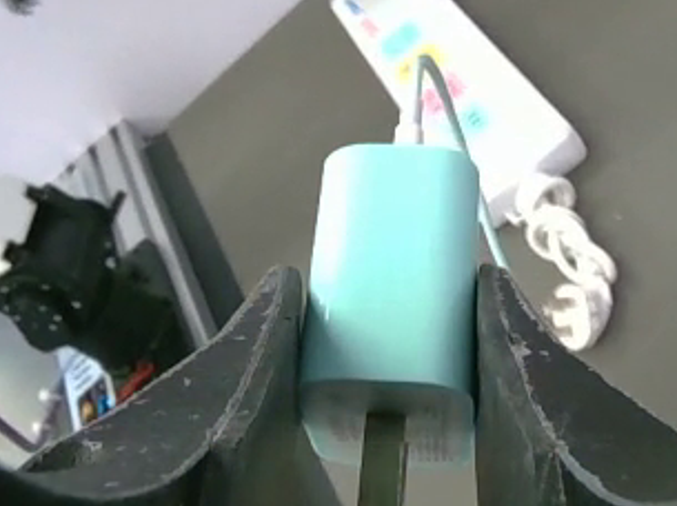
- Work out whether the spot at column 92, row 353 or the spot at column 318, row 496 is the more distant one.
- the spot at column 92, row 353
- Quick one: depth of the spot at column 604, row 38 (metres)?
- 0.561 m
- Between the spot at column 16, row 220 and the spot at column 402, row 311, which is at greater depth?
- the spot at column 16, row 220
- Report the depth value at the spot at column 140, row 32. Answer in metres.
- 0.869 m
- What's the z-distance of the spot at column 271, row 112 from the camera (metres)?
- 0.755 m
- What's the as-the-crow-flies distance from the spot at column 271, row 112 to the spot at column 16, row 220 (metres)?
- 0.256 m
